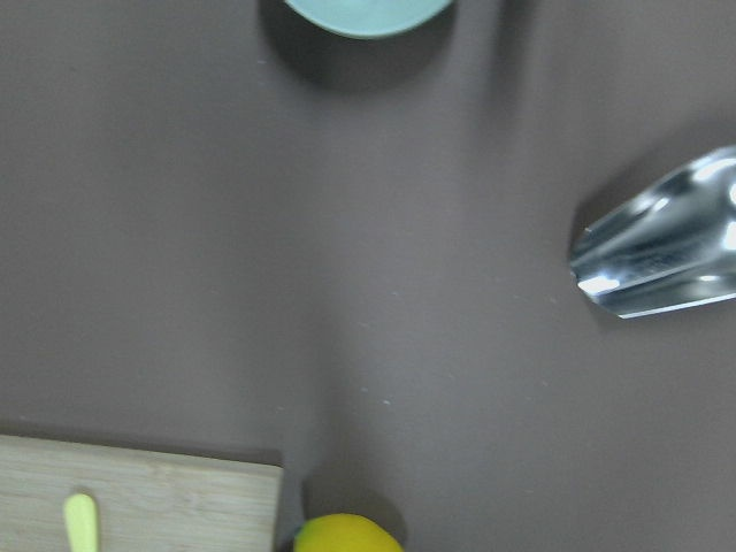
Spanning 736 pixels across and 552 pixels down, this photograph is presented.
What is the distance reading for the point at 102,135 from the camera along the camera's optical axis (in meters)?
0.376

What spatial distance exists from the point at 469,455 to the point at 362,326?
0.426 ft

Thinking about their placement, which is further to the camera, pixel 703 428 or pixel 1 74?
pixel 703 428

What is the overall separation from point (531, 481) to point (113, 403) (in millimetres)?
324

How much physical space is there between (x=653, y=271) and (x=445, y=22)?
0.730ft

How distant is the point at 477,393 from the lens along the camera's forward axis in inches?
15.71

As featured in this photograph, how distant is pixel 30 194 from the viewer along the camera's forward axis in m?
0.382

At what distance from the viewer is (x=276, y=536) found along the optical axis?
0.412 meters

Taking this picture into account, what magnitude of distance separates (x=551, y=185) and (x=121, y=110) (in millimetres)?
308

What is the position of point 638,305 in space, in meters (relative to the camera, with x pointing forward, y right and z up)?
(0.372, 0.188, -0.022)

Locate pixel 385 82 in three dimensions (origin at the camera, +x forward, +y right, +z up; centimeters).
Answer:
(37.0, 1.1, 13.4)

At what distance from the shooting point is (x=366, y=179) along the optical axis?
379 millimetres

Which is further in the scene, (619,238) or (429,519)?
(429,519)

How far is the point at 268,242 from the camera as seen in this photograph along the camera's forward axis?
385 millimetres

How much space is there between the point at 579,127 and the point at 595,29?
0.066m

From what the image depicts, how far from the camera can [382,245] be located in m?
0.385

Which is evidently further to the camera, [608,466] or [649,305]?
[608,466]

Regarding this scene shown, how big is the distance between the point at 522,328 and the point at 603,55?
7.81 inches

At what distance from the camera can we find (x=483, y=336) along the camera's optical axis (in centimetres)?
39.3

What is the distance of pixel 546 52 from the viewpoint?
36.6 centimetres

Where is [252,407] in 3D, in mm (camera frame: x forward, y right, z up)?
(402, -88, -101)
